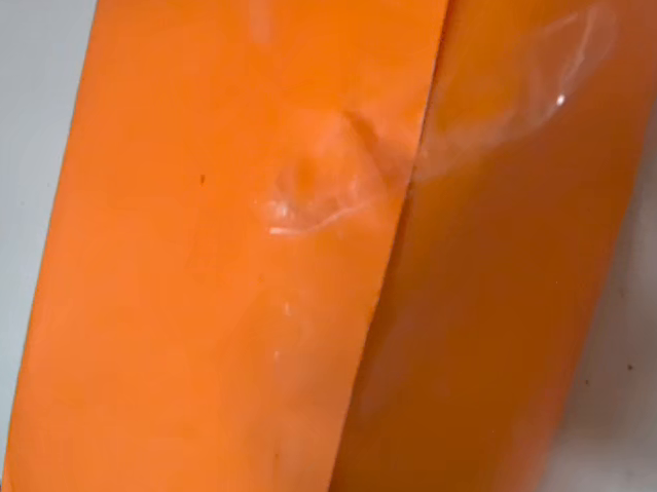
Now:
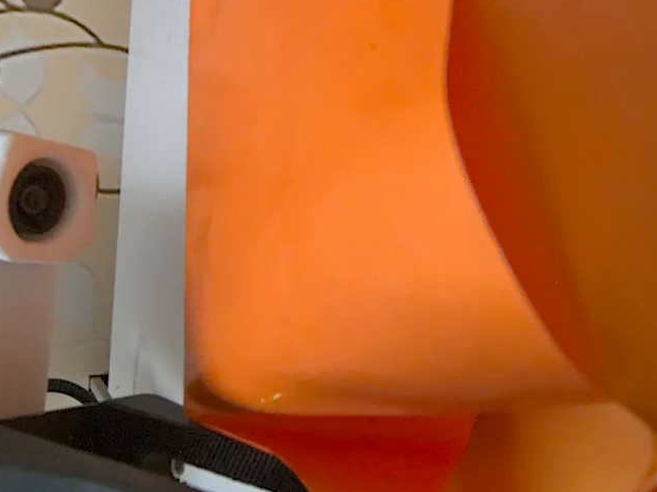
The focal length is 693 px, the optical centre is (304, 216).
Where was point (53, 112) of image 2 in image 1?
out of view
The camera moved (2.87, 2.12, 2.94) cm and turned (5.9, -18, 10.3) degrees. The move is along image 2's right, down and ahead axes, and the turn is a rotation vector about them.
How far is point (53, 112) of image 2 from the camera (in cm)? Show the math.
In image 1: out of view, so can't triangulate
Estimated depth ≈ 70.9 cm
